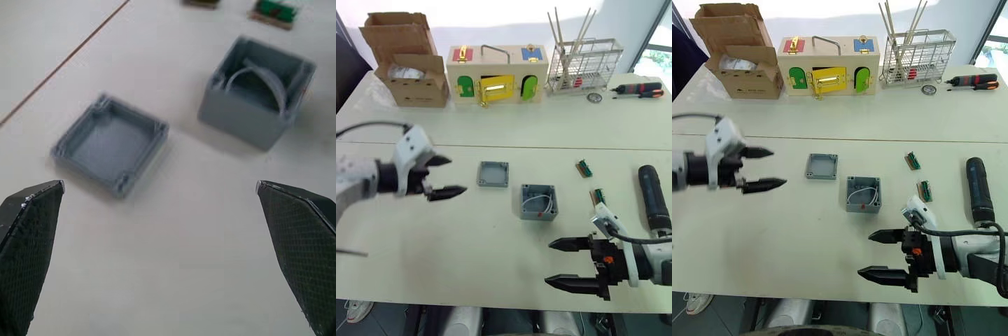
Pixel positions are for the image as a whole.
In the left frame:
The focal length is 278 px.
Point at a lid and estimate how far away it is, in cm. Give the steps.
Pixel: (110, 144)
Edges: (75, 121), (148, 164)
Apparent size = sqrt((148 - 75)^2 + (164 - 121)^2) = 85 px
Actual size ≈ 7.2 cm
Distance from the camera = focal length * actual size / apparent size = 278 * 7.2 / 85 = 23.5 cm
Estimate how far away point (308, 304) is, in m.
0.071
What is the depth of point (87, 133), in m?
0.238
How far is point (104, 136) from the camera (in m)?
0.239
